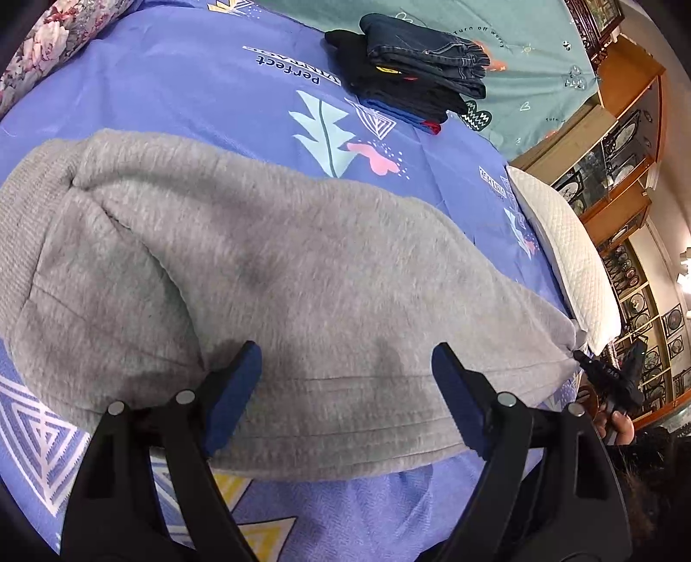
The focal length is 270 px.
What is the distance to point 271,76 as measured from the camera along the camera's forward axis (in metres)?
0.28

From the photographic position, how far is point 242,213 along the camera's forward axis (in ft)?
0.43

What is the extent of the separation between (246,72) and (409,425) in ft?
1.32

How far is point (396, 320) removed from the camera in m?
0.16

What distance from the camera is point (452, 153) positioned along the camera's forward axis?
1.705 feet

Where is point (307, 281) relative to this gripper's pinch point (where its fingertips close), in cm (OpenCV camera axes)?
(-2.0, -3.2, 0.9)

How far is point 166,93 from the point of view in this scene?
0.18m

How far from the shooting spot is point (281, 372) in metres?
0.11

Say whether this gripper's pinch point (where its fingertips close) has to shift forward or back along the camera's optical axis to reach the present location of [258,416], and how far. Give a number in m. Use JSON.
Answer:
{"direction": "back", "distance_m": 0.033}

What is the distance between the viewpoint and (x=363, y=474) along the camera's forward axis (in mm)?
101

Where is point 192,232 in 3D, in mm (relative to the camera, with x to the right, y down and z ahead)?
(-75, -21, 114)

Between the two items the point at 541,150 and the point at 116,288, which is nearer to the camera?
the point at 116,288

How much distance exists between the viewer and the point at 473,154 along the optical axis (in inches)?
24.47

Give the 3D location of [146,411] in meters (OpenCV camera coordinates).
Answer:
(-0.066, 0.045, 0.061)

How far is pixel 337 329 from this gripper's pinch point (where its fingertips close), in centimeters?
1.0

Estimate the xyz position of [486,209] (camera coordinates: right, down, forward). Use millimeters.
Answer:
(307, -143, 510)

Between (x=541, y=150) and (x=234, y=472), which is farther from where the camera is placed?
(x=541, y=150)

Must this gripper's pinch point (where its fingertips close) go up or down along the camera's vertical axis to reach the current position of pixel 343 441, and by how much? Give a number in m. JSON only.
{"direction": "down", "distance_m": 0.041}

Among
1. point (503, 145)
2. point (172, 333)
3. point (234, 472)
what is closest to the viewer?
point (234, 472)

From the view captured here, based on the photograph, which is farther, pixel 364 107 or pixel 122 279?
pixel 364 107

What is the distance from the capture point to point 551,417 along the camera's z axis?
0.06 m

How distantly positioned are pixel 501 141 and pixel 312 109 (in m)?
0.85

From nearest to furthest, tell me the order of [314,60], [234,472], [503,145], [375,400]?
[234,472] → [375,400] → [314,60] → [503,145]

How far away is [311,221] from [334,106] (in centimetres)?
27.7

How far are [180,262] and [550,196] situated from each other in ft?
3.42

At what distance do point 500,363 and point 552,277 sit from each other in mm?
668

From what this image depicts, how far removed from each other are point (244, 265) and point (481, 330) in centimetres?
20.6
